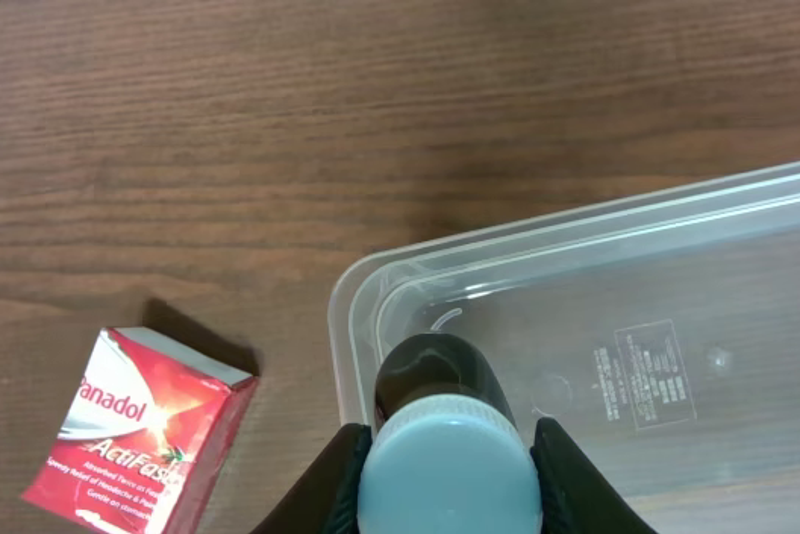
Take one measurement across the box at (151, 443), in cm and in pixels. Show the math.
True size ≈ 7.2 cm
Endpoints: (70, 406), (217, 473)
Apparent size = √((217 - 70)² + (473 - 406)²) = 162 px
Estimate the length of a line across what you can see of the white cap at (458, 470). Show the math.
True size ≈ 2.8 cm
Endpoints: (362, 470), (535, 470)
Apparent size = 535 - 362 = 173 px
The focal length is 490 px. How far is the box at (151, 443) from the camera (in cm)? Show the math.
Depth = focal length · true size / apparent size = 490 · 7.2 / 162 = 21.8 cm
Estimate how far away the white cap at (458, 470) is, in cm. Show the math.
Depth = focal length · true size / apparent size = 490 · 2.8 / 173 = 7.9 cm
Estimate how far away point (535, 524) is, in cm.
7.9
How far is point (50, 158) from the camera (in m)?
0.278
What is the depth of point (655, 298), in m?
0.246
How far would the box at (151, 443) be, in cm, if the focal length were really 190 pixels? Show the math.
Depth = focal length · true size / apparent size = 190 · 7.2 / 162 = 8.4 cm
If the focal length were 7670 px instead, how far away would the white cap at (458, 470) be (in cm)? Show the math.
Depth = focal length · true size / apparent size = 7670 · 2.8 / 173 = 124.1 cm
